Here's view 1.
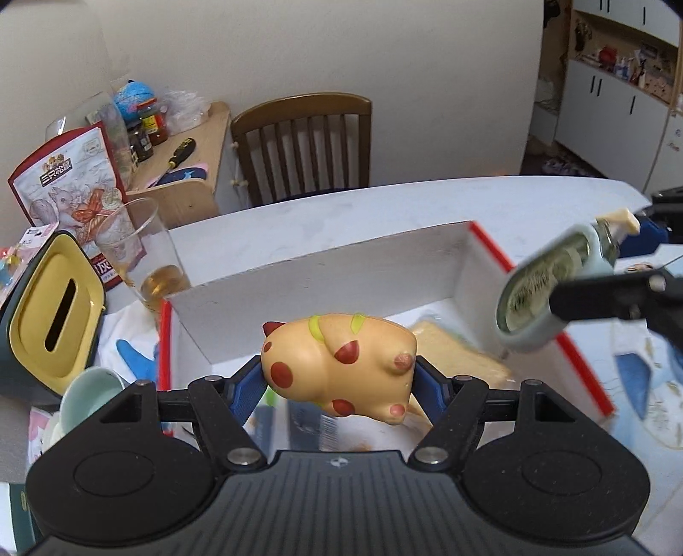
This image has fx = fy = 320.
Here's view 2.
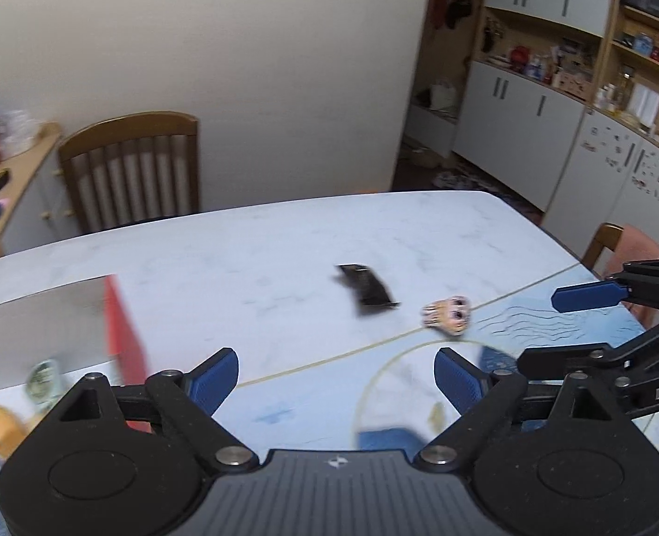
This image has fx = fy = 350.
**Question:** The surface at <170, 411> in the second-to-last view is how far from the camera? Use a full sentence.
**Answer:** The camera depth at the surface at <170, 411> in the second-to-last view is 0.083m.

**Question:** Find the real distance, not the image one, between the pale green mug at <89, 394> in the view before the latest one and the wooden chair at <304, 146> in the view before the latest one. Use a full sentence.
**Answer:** Measured in 3D, the distance from the pale green mug at <89, 394> in the view before the latest one to the wooden chair at <304, 146> in the view before the latest one is 0.993m.

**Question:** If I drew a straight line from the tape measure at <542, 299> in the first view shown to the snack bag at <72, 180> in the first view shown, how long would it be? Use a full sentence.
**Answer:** As the crow flies, the tape measure at <542, 299> in the first view shown to the snack bag at <72, 180> in the first view shown is 0.511m.

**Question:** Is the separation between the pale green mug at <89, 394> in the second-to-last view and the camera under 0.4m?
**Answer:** Yes.

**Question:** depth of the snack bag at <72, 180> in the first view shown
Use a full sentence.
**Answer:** The snack bag at <72, 180> in the first view shown sits 0.304m from the camera.

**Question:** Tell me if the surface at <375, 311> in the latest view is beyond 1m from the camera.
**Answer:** No.

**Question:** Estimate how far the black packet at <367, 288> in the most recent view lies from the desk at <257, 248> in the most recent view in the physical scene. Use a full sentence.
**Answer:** As the crow flies, the desk at <257, 248> in the most recent view to the black packet at <367, 288> in the most recent view is 0.170m.

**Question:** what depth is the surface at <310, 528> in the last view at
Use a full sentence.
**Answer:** In camera coordinates, the surface at <310, 528> in the last view has a depth of 0.041m.

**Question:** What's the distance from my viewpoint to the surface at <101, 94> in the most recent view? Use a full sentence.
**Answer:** Seen from the camera, the surface at <101, 94> in the most recent view lies at a depth of 0.787m.

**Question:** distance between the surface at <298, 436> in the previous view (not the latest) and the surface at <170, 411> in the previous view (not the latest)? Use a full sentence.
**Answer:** The segment joining the surface at <298, 436> in the previous view (not the latest) and the surface at <170, 411> in the previous view (not the latest) has a length of 0.163m.

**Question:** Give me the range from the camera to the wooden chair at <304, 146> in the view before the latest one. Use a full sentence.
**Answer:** Along the camera's viewing axis, the wooden chair at <304, 146> in the view before the latest one is 1.023m out.

